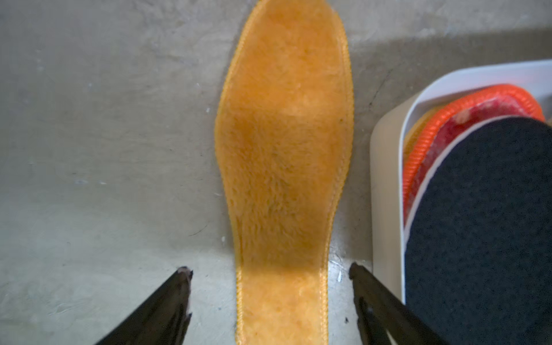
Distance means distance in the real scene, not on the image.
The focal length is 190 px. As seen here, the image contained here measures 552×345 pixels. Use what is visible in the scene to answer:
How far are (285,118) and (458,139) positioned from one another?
0.081m

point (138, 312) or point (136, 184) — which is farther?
point (136, 184)

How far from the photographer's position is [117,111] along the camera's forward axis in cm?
11.6

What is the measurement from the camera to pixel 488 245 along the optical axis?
0.090 m

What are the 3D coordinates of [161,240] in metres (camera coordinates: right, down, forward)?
(-0.072, 0.043, 0.124)

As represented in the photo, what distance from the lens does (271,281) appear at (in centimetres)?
12.2

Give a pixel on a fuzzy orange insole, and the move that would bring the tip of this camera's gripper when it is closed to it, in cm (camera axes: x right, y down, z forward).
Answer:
(283,149), offset (0.6, -6.1, 1.7)

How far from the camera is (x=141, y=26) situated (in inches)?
4.38

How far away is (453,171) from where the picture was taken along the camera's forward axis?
0.088 meters

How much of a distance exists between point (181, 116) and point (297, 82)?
0.233 feet

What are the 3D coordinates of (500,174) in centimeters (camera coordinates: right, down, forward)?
(10.1, 0.2, 8.6)

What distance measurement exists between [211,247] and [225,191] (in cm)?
3.6

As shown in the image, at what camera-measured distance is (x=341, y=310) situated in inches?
5.06

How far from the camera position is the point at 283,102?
0.110 m

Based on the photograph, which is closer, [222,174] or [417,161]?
[417,161]

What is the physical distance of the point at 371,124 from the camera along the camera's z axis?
117 mm

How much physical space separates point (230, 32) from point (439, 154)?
124 mm

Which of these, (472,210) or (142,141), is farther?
(142,141)
